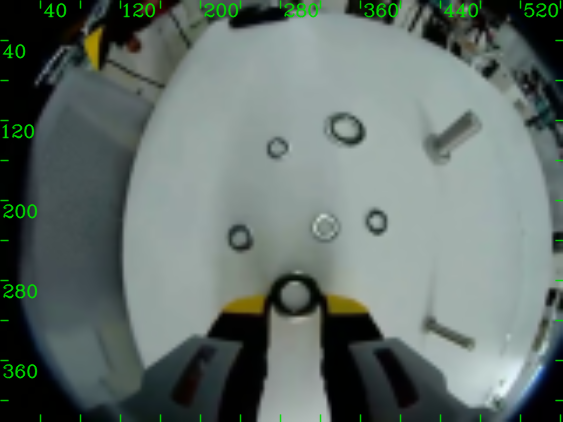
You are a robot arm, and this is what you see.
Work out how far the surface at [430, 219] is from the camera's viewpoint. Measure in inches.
5 inches
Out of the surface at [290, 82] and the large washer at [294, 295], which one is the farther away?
the surface at [290, 82]
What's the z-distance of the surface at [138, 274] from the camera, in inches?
5 inches
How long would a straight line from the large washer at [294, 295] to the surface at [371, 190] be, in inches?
4 inches
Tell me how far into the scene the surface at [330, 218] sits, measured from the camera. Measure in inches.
5 inches
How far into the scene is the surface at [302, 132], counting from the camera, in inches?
6 inches
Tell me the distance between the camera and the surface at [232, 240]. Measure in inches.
5 inches
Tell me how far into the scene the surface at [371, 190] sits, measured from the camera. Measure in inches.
5 inches
